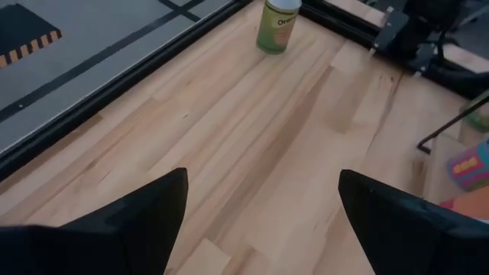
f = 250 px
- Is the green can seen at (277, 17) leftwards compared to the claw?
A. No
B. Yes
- A. No
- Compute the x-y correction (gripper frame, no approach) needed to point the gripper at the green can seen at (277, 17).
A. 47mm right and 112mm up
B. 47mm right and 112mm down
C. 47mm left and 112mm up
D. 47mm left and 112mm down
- A. 47mm right and 112mm up
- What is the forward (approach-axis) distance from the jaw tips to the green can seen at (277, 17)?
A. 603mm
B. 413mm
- B. 413mm
